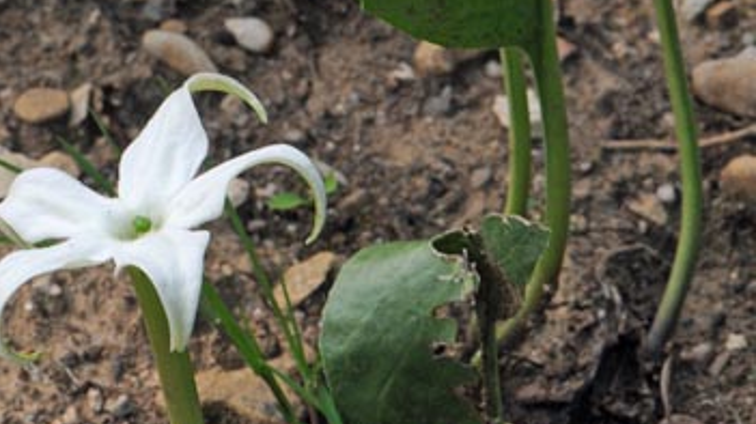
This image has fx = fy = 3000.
<question>Compute the depth of the plant stalk at column 679, row 108 in camera coordinates.</question>
<answer>51.5 cm</answer>
